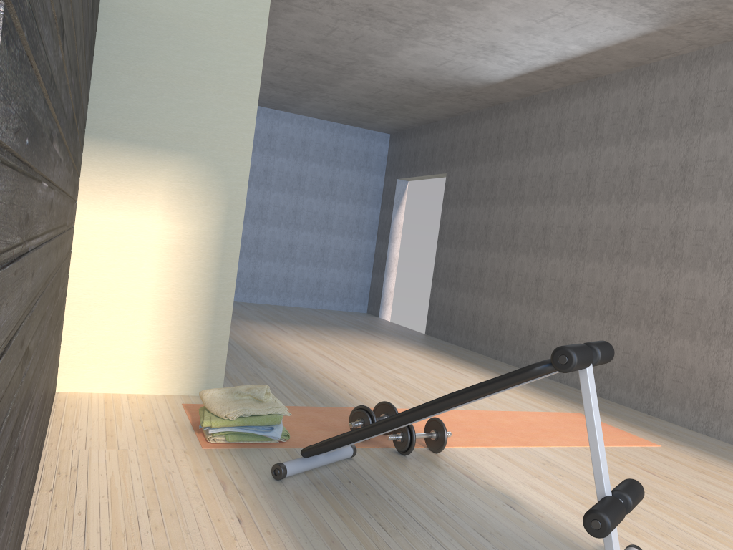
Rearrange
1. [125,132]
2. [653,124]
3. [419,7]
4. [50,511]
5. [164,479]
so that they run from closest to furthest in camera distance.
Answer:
[50,511] → [164,479] → [125,132] → [419,7] → [653,124]

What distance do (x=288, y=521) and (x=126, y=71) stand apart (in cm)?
247

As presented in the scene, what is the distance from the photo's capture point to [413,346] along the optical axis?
6852mm

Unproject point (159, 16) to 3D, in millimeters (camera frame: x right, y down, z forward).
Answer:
(-1109, -1386, 3410)

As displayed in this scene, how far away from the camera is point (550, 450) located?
11.5 feet

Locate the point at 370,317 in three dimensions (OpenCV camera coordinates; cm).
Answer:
(6, 62, 923)

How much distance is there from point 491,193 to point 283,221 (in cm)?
334

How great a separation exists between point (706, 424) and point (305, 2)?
166 inches

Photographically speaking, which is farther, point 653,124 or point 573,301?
point 573,301

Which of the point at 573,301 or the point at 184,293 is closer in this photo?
the point at 184,293

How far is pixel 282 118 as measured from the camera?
904 cm

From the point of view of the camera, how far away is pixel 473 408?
4.26 meters

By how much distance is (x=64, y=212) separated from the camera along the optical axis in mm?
2042

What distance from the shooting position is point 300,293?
9.37 meters

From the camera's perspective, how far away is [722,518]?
109 inches

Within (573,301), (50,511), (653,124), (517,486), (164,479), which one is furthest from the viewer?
(573,301)

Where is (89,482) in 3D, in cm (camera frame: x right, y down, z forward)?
(-100, 75, 229)

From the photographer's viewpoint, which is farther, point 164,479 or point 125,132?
point 125,132

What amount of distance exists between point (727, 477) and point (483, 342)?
3559mm

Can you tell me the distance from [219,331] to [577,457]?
211 cm

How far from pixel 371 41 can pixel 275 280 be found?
4.46m

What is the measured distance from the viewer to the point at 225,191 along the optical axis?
363cm

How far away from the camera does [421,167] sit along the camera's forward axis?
863cm
